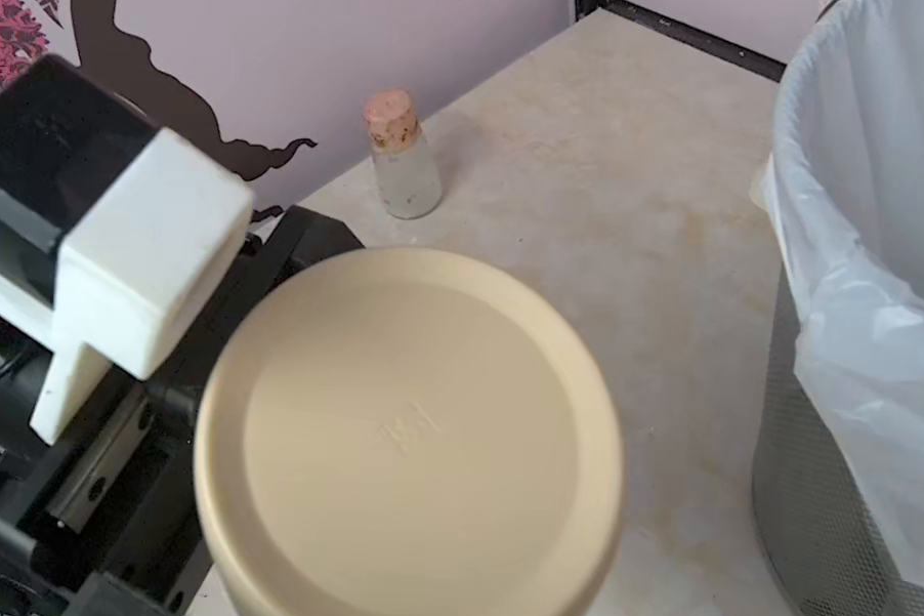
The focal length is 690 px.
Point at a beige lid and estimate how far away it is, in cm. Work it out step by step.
Position in the image: (409, 453)
Edges: (199, 503), (621, 459)
Apparent size = √((621 - 199)² + (503 - 459)²) = 424 px
Physical size ≈ 7.8 cm
Depth = focal length · physical size / apparent size = 690 · 7.8 / 424 = 12.7 cm
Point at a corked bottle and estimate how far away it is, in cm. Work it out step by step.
Position in the image: (403, 159)
Edges: (379, 93), (420, 215)
Apparent size = √((420 - 379)² + (215 - 93)²) = 129 px
Physical size ≈ 12.1 cm
Depth = focal length · physical size / apparent size = 690 · 12.1 / 129 = 64.7 cm
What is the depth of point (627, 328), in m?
0.554
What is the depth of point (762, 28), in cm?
70.2
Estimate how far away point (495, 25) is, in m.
0.842
